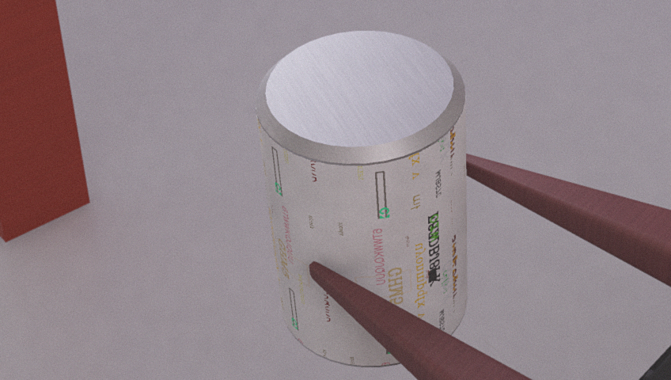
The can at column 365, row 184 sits 50 centimetres from the camera.
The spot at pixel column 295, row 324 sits 57 centimetres from the camera.
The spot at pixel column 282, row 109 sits 51 centimetres from the camera.
